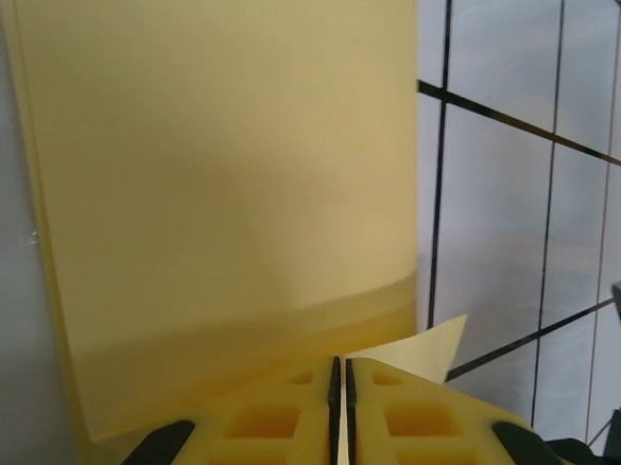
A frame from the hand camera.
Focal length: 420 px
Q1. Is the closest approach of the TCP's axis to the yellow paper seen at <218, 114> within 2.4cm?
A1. Nope

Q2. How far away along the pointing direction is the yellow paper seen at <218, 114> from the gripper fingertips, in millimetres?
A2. 18

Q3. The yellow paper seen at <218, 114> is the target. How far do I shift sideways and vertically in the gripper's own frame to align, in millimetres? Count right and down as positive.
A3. -26, -54

